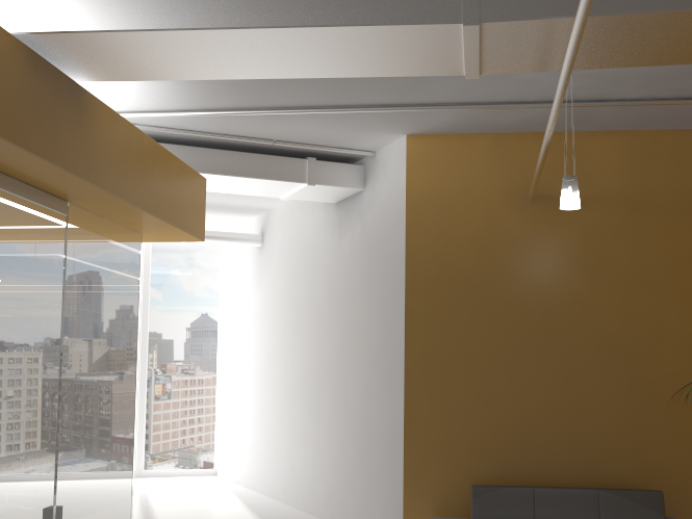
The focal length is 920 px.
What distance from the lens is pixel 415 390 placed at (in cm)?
981

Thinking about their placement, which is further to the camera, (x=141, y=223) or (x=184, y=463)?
(x=184, y=463)

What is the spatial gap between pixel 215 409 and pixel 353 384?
666 cm

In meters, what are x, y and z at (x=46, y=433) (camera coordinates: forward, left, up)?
(7.45, 2.42, -1.41)

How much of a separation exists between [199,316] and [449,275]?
27.4 ft

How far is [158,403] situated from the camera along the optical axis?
1682 cm

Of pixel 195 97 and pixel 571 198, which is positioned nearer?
pixel 571 198

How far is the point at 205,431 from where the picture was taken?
17.1 meters

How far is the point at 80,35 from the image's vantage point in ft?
20.2

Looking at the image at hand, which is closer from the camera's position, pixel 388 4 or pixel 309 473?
pixel 388 4

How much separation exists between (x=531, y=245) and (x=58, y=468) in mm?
5232

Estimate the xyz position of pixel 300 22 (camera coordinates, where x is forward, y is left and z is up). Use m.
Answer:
(5.88, 0.29, 1.49)

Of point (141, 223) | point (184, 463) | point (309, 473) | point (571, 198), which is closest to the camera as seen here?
point (571, 198)

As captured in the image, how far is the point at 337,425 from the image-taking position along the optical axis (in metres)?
11.5

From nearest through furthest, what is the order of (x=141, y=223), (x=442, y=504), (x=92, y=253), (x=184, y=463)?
1. (x=92, y=253)
2. (x=141, y=223)
3. (x=442, y=504)
4. (x=184, y=463)

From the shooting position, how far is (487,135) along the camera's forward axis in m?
10.1

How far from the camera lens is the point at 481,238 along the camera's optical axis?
9.92 m

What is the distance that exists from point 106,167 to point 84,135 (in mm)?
453

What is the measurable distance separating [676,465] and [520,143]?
3.75 meters

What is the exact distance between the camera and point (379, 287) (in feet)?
34.8

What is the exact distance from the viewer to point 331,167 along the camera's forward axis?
436 inches

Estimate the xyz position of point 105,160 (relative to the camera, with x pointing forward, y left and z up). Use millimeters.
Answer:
(7435, 1918, 787)

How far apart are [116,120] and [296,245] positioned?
604cm
